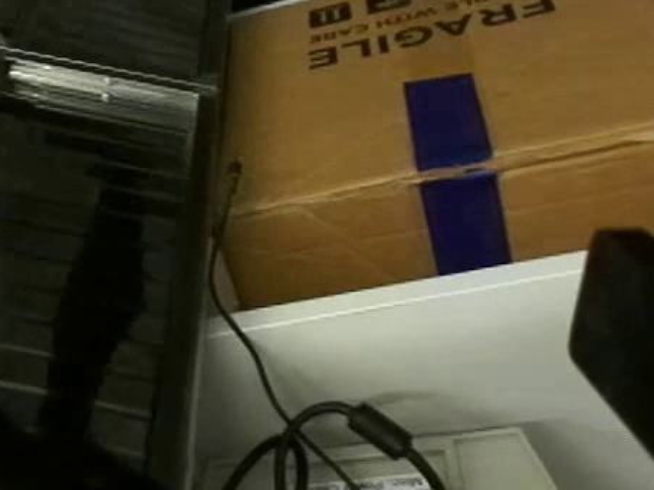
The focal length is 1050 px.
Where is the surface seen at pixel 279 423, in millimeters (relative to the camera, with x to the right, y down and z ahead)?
(-31, 113, 675)

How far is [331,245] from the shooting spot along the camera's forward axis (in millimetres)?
860

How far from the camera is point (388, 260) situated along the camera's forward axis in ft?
2.87

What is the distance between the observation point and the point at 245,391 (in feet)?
2.21

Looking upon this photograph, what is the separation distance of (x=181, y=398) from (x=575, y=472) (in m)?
0.26

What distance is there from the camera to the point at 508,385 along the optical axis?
66.3cm

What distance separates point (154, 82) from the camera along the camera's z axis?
0.84 metres

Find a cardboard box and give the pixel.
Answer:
[452,65]

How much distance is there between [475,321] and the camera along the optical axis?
2.094 feet

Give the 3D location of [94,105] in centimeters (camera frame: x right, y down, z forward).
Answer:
(-18.5, -11.2, 82.7)

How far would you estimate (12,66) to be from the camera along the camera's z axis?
83.2 centimetres

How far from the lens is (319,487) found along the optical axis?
2.115 ft
